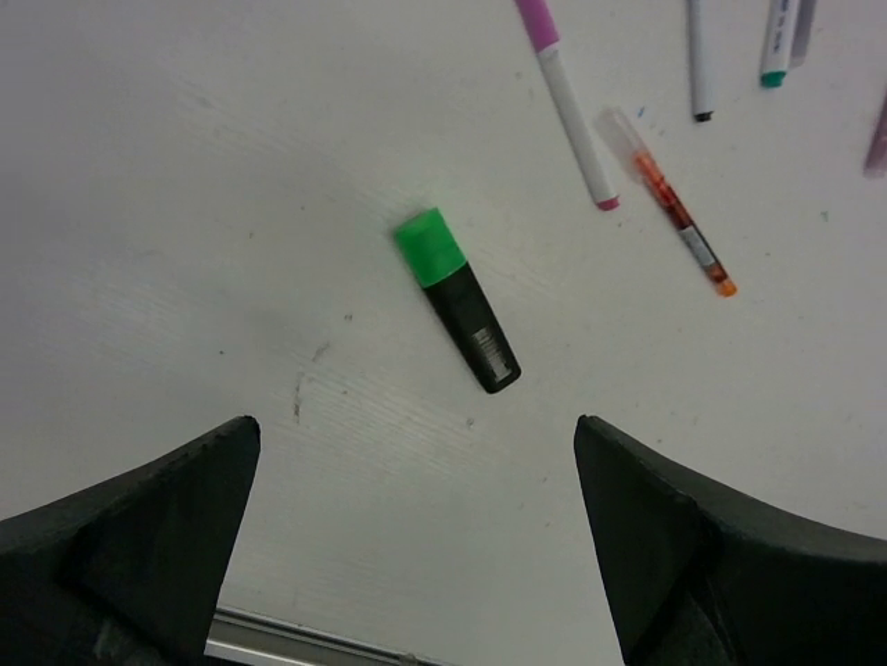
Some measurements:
Prompt: I'm curious how wide the wide bright green cap @ (430, 249) is. (in meters) Return JSON.
Response: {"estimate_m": 0.025}

